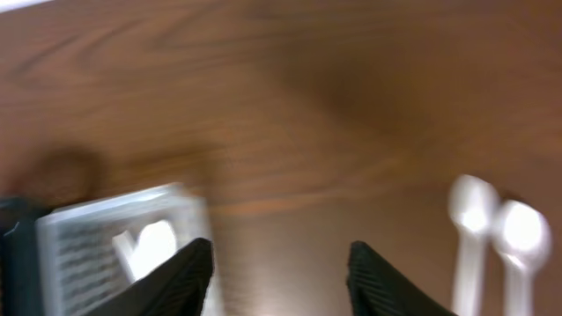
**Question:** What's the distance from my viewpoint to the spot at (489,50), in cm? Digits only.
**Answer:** 33.5

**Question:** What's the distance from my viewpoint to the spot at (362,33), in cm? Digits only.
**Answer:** 34.8

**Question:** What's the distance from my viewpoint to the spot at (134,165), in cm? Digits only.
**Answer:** 34.1

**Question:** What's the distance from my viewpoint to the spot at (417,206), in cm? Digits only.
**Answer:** 31.4

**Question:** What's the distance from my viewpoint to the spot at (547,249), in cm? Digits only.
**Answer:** 30.0

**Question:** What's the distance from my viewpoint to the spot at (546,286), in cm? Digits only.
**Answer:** 29.5

